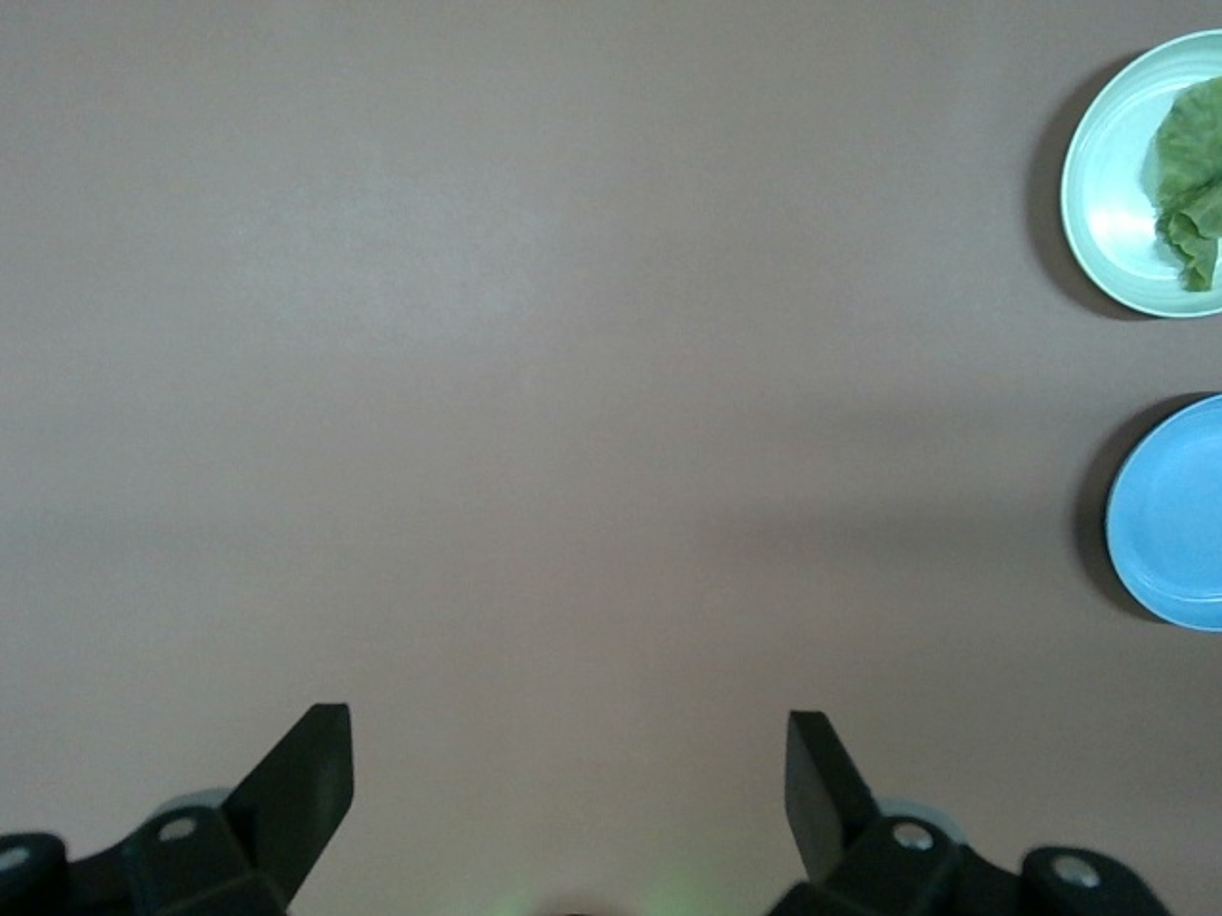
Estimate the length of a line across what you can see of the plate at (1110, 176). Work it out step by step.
Physical span ≈ 18.1 cm
Opposite edges: (1141, 56), (1141, 312)
Apparent span = 312 − 56 = 256 px
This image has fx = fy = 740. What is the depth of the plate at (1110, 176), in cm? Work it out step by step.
Depth = focal length × physical span / apparent span = 740 × 18.1 / 256 = 52.3 cm
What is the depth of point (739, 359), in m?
0.593
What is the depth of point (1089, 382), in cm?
58.7
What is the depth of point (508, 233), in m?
0.581
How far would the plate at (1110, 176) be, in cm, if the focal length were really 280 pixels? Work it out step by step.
Depth = focal length × physical span / apparent span = 280 × 18.1 / 256 = 19.8 cm
